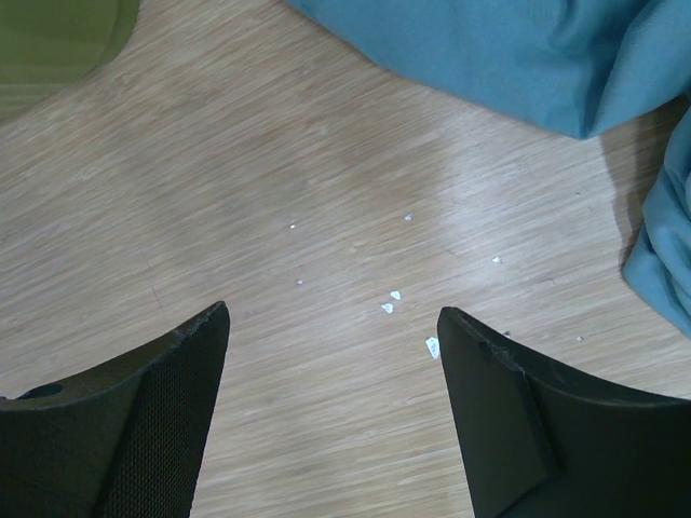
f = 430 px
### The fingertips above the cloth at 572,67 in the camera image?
no

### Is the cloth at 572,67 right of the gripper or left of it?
right

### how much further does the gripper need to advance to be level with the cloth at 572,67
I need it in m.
0.119 m

